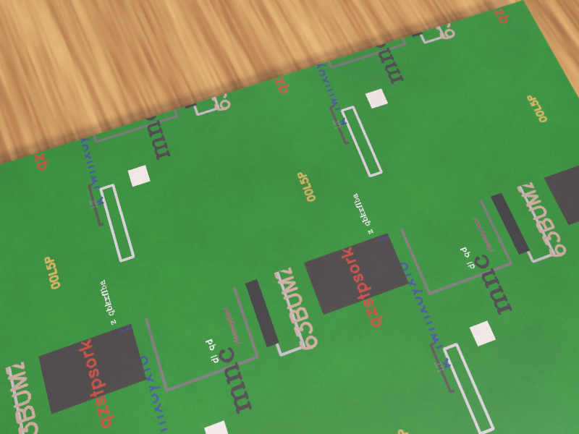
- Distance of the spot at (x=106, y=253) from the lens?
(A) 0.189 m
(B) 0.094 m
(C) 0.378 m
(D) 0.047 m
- (A)
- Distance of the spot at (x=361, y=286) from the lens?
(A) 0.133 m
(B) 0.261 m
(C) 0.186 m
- (C)
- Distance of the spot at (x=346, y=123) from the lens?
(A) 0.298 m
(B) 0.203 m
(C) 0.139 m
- (B)
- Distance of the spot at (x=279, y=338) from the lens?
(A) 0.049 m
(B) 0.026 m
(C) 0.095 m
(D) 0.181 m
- (D)
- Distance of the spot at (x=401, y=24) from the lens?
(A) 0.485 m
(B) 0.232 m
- (B)
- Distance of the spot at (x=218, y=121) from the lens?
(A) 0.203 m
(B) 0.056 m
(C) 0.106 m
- (A)
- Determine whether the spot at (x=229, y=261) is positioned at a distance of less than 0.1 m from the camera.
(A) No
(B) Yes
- (A)
